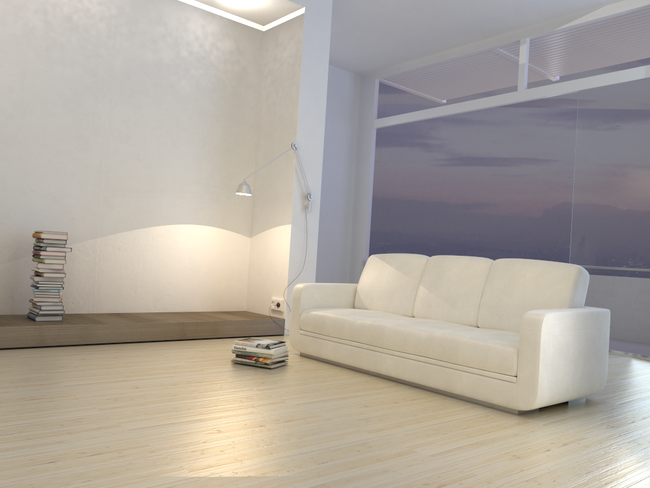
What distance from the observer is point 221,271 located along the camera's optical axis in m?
5.96

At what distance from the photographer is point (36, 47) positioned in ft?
15.7

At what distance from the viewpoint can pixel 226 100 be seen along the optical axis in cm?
596

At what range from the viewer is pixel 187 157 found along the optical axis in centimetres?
569

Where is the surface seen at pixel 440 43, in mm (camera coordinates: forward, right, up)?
(7330, 1470, 2539)

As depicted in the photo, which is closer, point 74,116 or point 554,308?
point 554,308

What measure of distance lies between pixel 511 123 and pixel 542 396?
942 centimetres

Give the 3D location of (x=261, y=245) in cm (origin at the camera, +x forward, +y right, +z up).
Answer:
(602, -66, -2)

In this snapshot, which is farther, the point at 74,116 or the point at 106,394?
the point at 74,116

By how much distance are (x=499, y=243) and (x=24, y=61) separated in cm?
909

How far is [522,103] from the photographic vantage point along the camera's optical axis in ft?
39.0

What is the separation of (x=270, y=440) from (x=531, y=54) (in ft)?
21.2

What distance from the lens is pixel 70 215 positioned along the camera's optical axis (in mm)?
4989

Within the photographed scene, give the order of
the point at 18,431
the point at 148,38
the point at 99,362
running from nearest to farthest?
1. the point at 18,431
2. the point at 99,362
3. the point at 148,38

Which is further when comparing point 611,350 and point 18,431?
point 611,350

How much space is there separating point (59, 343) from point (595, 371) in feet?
12.1

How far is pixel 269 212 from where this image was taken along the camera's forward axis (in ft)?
19.5

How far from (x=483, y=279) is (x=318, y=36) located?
3.16 metres

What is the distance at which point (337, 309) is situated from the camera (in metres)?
4.52

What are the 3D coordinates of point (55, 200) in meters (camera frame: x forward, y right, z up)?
(4.91, -2.29, 0.37)

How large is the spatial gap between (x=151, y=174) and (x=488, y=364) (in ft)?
11.9

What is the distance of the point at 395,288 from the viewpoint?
455cm

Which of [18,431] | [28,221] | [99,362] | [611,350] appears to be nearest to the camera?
[18,431]
